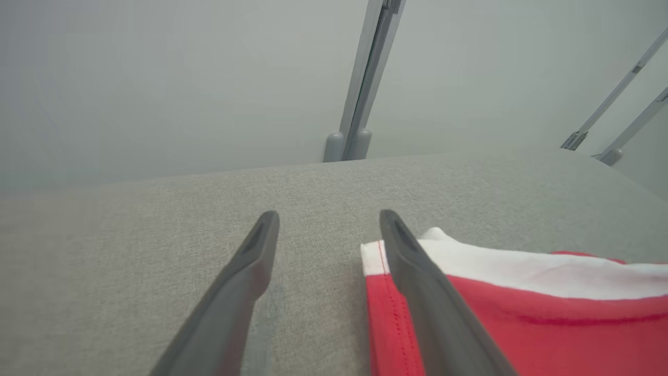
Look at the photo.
From the viewpoint of this photo, the point at (338, 74) is 48 cm away.
From the viewpoint of this photo, the point at (96, 194) is 19 cm away.
Of the pair the point at (606, 91) and the point at (311, 168), the one farther out is the point at (606, 91).
distance from the point at (169, 322) to the point at (606, 91) is roughly 132 cm
